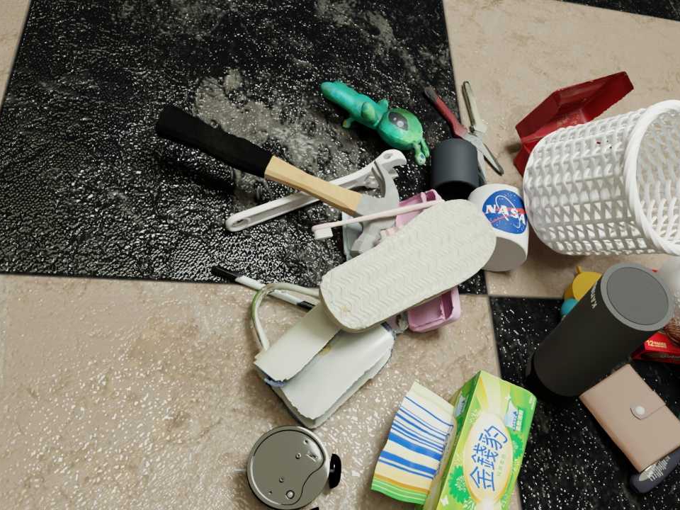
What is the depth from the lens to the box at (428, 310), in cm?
88.8
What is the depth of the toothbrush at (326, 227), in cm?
83.3
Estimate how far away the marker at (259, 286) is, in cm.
83.6
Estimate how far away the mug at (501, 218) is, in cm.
92.4
